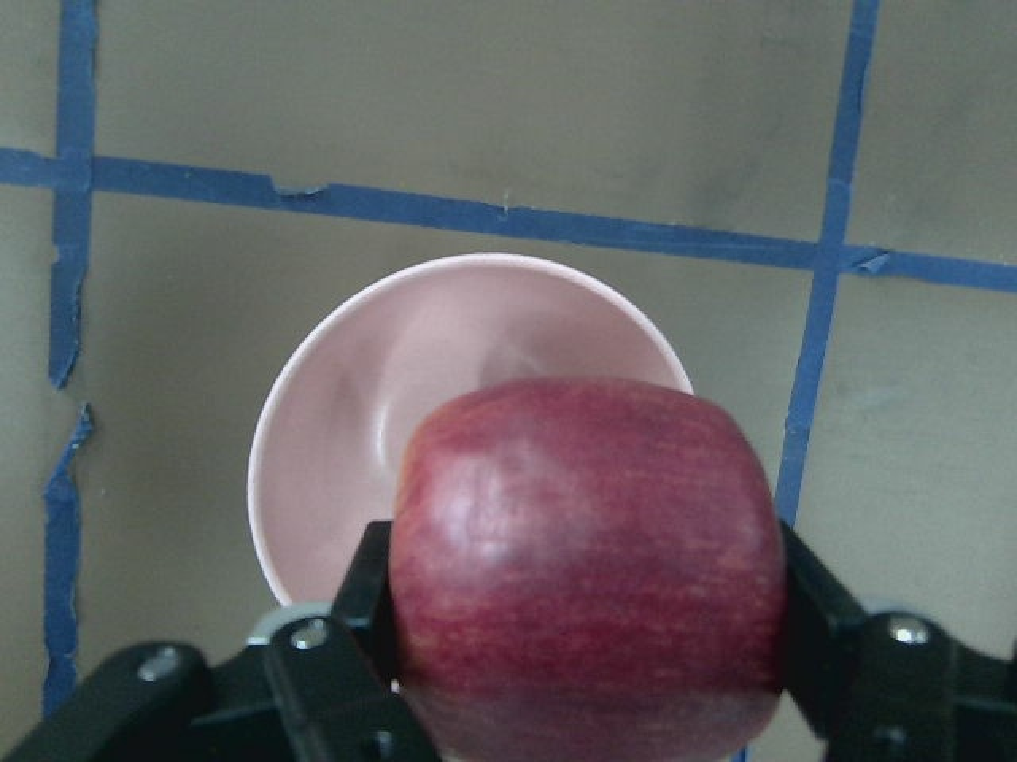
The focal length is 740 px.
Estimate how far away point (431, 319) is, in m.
0.23
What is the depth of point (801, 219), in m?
0.26
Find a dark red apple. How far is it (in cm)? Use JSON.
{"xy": [588, 559], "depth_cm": 11.3}
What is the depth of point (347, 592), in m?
0.12
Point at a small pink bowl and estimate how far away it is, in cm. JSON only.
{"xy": [450, 326], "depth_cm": 23.3}
